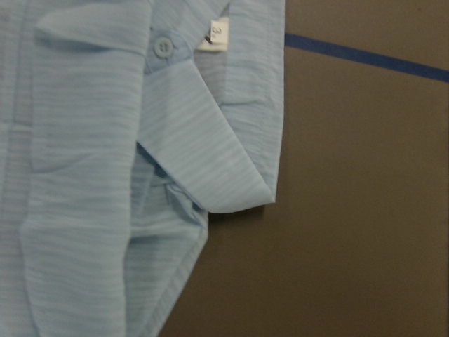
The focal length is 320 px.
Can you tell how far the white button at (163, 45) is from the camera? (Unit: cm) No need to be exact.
21 centimeters
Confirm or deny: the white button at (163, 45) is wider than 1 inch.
No
